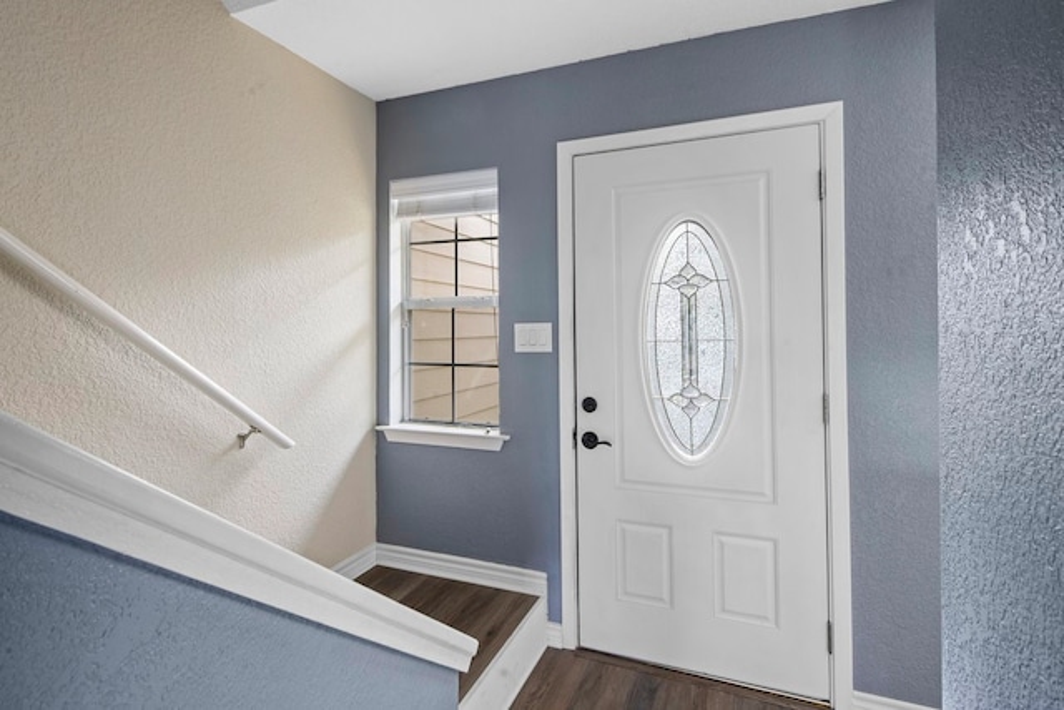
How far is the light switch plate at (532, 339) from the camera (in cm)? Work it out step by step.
Opposite edges: (513, 337), (552, 337)
Real size ≈ 16.4 cm
Size in pixels = 552 - 513 = 39 px
Focal length ≈ 530 px
Depth = focal length * real size / size in pixels = 530 * 16.4 / 39 = 222.9 cm
